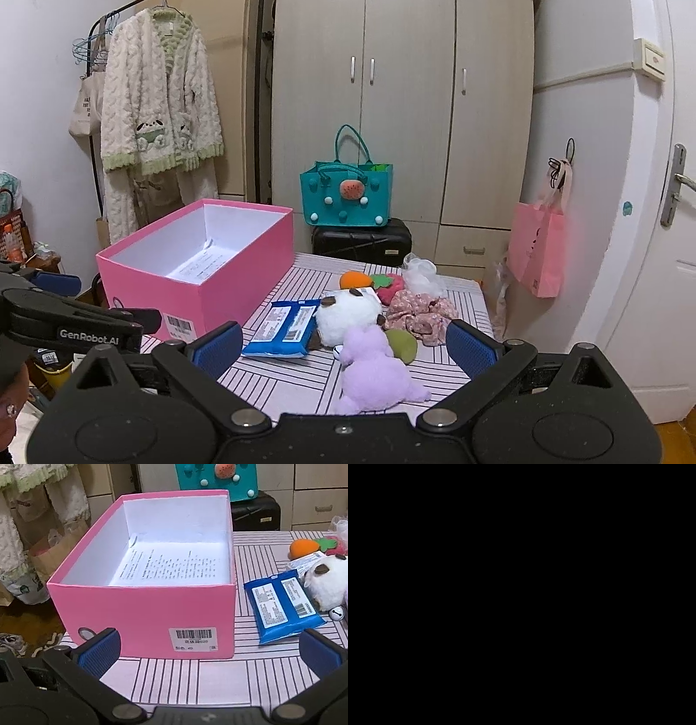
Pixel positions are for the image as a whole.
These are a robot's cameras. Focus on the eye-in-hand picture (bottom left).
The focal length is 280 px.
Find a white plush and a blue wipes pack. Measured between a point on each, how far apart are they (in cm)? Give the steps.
White plush: at (335, 581), depth ≈ 33.8 cm
Blue wipes pack: at (282, 606), depth ≈ 35.1 cm
Difference in the image plane ≈ 7.6 cm
Depth difference = 35.1 - 33.8 = 1.3 cm
Straight-line distance = sqrt(difference in the image plane^2 + depth difference^2) = sqrt(7.6^2 + 1.3^2) = 7.7 cm
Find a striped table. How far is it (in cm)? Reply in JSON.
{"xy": [204, 679], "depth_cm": 29.1}
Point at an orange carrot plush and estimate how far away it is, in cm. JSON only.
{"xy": [305, 547], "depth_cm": 46.0}
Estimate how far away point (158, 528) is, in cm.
53.4
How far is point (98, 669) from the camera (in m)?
0.113
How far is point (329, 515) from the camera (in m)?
1.360
